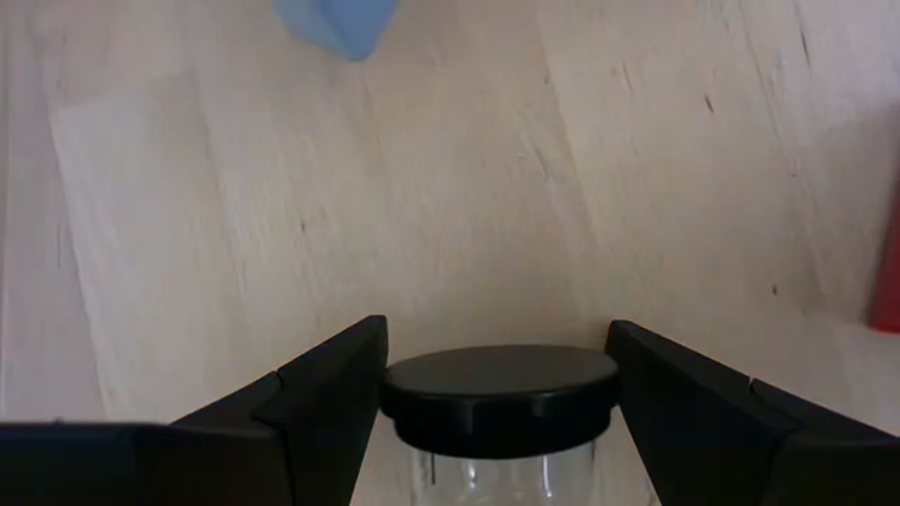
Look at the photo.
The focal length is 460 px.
**Question:** Under 2 cm from my fingertips to the black round cap located at x=499, y=391?
a: Yes
b: No
**Answer:** b: No

